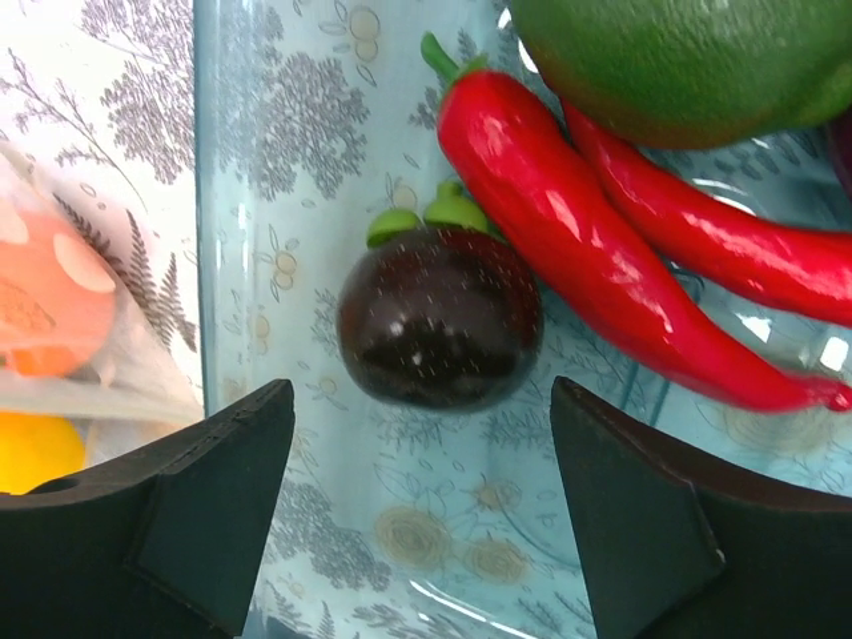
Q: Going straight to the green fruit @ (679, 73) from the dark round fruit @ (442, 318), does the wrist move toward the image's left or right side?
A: right
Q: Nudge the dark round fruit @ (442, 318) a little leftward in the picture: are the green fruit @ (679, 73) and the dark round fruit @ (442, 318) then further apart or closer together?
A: further apart
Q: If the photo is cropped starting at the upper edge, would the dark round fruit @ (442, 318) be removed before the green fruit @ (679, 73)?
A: no
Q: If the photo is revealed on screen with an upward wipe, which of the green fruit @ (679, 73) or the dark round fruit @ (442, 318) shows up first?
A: the dark round fruit
